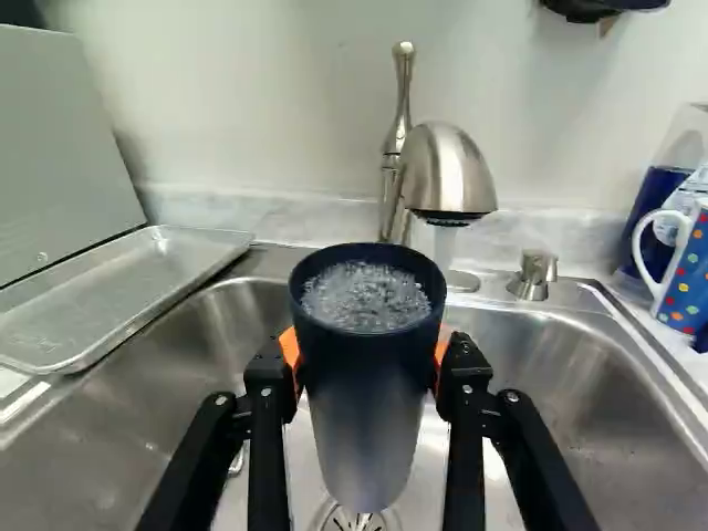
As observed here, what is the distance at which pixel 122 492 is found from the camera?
268 millimetres

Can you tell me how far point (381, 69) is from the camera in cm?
37.3

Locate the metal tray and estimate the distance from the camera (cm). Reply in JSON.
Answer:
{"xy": [134, 294], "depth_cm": 36.2}

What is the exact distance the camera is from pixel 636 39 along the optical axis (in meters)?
0.303

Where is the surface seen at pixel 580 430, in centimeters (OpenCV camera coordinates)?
(26.3, 18.9, 31.7)

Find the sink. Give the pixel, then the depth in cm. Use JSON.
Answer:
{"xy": [585, 375], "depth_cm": 31.6}

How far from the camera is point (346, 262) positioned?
148 mm

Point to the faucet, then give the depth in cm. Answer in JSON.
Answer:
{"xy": [448, 170], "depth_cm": 14.5}

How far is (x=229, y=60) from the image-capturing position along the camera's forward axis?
0.403m

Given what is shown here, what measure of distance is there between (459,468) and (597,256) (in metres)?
0.473

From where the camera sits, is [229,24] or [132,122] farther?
[132,122]

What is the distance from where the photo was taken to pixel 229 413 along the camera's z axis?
118 mm

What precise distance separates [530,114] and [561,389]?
374mm

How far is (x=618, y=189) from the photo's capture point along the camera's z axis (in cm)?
38.8

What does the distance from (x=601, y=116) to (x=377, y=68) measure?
1.026 feet

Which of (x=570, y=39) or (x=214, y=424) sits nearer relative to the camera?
(x=214, y=424)

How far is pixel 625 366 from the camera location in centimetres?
27.6

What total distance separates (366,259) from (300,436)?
14.66 inches

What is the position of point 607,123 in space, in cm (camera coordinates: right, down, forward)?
(33.2, -20.8, 35.2)

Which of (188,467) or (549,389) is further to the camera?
(549,389)
